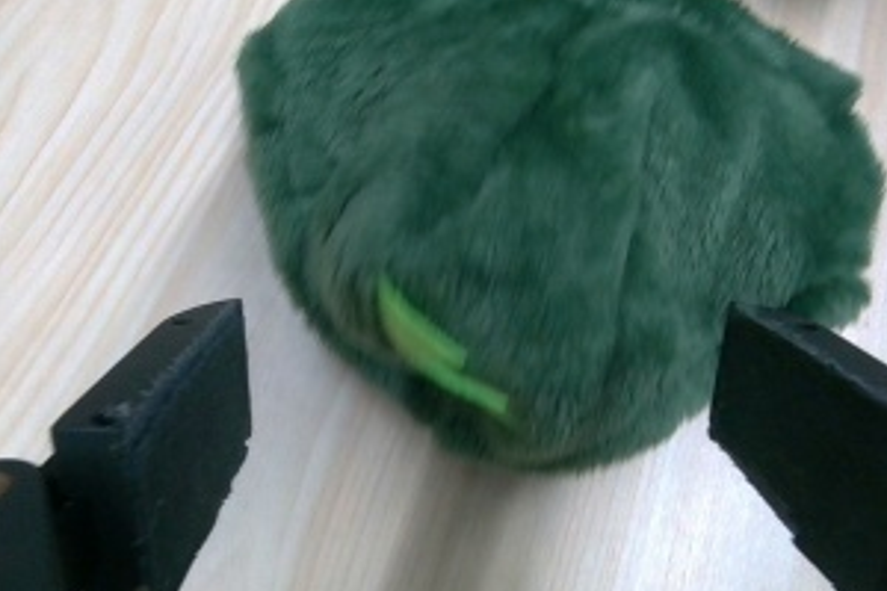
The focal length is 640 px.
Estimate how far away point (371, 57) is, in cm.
14.4
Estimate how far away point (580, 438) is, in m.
0.120
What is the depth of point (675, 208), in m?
0.120
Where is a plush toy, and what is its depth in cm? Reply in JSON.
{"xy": [569, 196], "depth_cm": 11.0}
